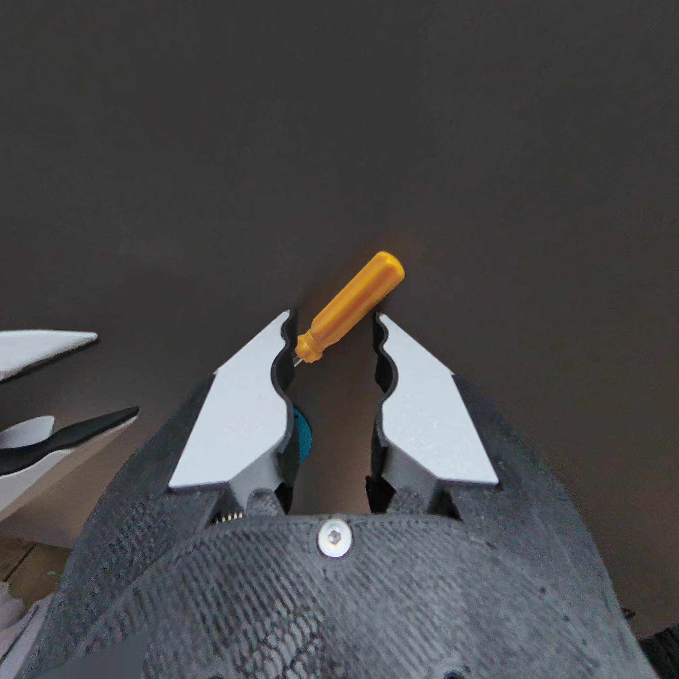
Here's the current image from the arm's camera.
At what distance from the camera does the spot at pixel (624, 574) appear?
278mm.
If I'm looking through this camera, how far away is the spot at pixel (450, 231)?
134mm.
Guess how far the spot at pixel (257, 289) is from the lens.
150mm.
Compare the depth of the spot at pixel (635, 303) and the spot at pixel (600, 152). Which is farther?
The spot at pixel (635, 303).
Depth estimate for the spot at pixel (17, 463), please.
107mm.
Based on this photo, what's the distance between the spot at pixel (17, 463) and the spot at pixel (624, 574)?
470mm.
